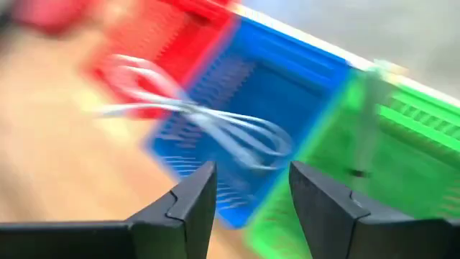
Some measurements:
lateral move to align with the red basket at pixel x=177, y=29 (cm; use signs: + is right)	-8.9
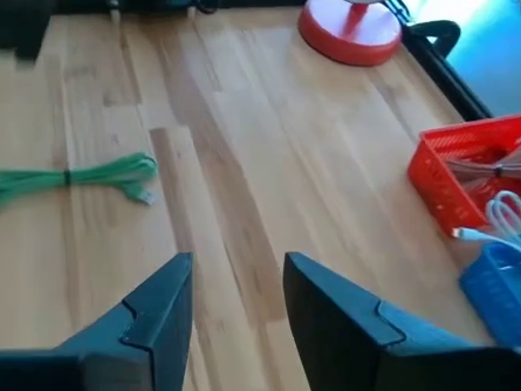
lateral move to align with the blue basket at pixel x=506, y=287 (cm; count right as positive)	+23.8
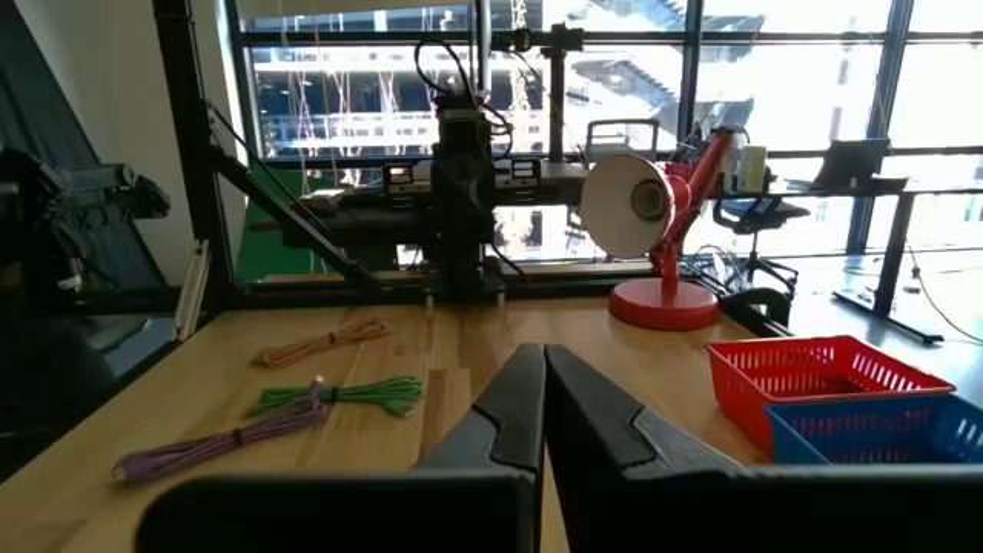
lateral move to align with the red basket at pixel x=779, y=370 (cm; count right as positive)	+25.4
